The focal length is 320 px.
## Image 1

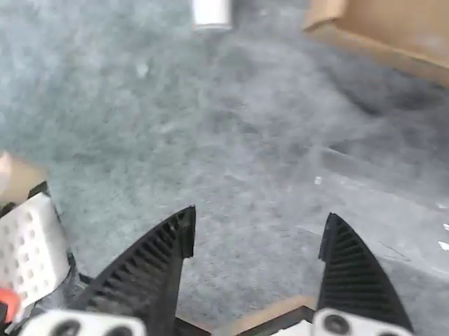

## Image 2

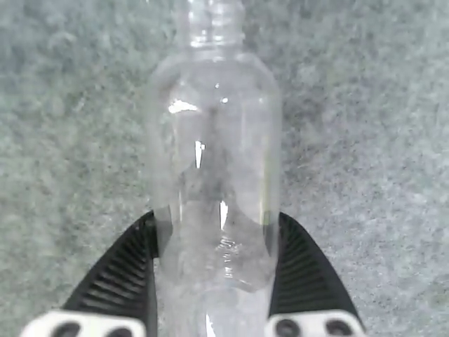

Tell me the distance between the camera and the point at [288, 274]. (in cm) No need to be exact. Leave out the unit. 9
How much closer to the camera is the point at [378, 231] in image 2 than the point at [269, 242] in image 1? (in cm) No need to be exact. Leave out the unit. 4
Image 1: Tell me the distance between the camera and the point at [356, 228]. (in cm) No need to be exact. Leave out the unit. 18
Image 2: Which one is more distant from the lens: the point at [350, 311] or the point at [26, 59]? point at [26, 59]
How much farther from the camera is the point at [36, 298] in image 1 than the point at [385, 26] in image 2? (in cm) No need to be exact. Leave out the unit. 8
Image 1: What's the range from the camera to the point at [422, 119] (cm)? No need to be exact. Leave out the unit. 16
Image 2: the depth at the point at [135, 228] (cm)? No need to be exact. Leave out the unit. 11
